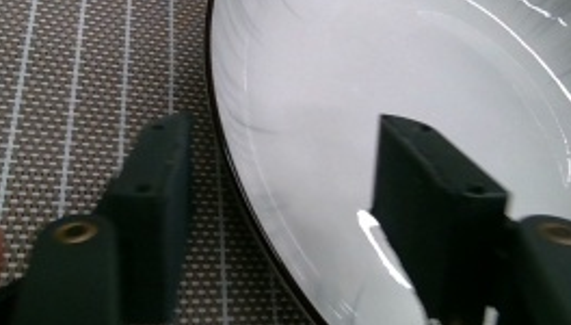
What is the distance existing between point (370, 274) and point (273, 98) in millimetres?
53

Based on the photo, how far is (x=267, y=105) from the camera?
0.424 ft

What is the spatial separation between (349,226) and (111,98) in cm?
7.2

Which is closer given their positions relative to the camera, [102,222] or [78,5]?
[102,222]

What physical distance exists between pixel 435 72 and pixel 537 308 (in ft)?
0.423

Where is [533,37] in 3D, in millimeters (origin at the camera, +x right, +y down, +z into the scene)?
(98, -50, 191)

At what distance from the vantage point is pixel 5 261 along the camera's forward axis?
84 millimetres

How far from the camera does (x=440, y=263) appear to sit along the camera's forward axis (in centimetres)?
7.6

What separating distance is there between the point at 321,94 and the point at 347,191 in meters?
0.032

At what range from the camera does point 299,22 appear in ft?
0.483

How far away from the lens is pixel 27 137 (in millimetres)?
105

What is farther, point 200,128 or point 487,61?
point 487,61

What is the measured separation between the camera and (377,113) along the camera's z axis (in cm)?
15.6

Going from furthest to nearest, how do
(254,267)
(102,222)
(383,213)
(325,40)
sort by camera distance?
(325,40) → (254,267) → (383,213) → (102,222)

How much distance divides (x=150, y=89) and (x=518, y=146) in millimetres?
135

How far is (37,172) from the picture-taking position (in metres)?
0.103

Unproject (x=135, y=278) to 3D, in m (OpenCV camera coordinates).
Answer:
(-0.023, 0.018, 0.072)

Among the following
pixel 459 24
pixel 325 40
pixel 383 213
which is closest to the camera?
pixel 383 213

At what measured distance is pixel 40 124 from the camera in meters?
0.107

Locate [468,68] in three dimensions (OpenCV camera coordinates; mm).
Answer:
(70, -36, 184)

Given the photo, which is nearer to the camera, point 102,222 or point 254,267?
point 102,222

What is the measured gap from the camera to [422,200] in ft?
0.265
